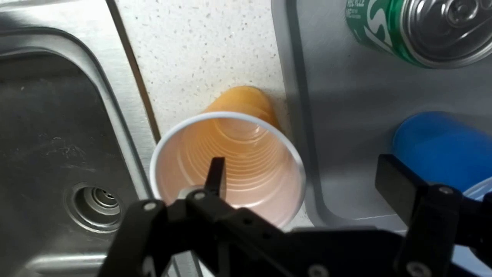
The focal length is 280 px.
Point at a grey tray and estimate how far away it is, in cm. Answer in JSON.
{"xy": [338, 88], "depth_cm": 25.3}
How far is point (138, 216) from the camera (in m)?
0.100
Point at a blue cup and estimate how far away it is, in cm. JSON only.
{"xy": [442, 142], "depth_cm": 20.3}
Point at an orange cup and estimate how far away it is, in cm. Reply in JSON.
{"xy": [254, 162], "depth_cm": 24.8}
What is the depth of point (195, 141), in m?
0.220
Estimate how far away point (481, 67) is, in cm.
23.7
